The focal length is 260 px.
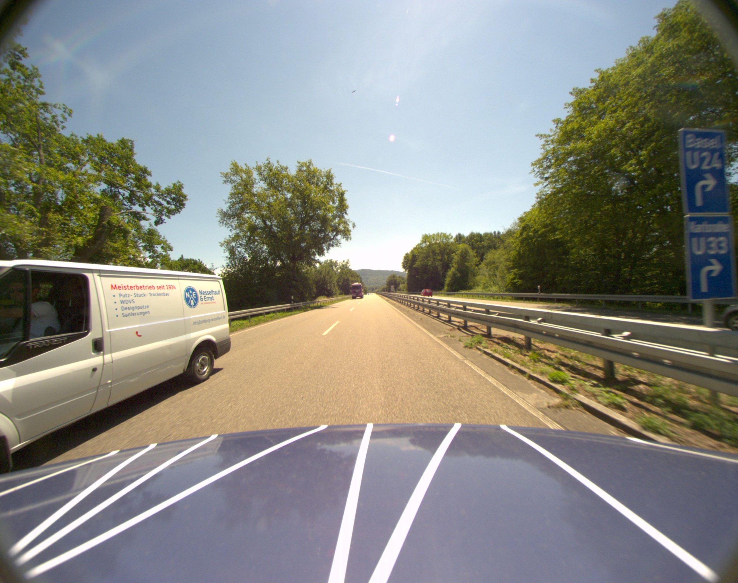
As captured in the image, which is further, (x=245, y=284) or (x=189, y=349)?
(x=245, y=284)

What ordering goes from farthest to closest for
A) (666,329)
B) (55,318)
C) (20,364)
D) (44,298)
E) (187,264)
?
(187,264) → (666,329) → (55,318) → (44,298) → (20,364)

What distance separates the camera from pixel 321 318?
54.5 feet

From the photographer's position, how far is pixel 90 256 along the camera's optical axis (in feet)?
44.1

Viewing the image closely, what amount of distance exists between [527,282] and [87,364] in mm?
29596

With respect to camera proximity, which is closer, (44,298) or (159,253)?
(44,298)

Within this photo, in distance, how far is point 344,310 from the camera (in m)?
22.6

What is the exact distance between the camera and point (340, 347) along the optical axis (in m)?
7.69

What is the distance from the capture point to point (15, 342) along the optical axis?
2209mm

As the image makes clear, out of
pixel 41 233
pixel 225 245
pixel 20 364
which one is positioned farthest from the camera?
pixel 225 245

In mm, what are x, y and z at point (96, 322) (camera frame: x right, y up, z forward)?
(-3182, -328, 3015)

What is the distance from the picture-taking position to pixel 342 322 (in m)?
13.8

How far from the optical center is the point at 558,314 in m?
13.7

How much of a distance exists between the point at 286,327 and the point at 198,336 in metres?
8.13

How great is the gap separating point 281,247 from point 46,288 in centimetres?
2408

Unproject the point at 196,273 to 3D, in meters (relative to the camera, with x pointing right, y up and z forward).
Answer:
(-34.17, 4.19, 50.98)

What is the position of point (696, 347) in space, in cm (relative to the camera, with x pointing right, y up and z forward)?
(796, -129, 633)

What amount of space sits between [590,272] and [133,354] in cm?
2828

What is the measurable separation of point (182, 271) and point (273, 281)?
34800 millimetres

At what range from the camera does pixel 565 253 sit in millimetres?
23395

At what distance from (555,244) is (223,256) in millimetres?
34063

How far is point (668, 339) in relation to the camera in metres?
7.20

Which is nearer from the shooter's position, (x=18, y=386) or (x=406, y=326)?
(x=18, y=386)
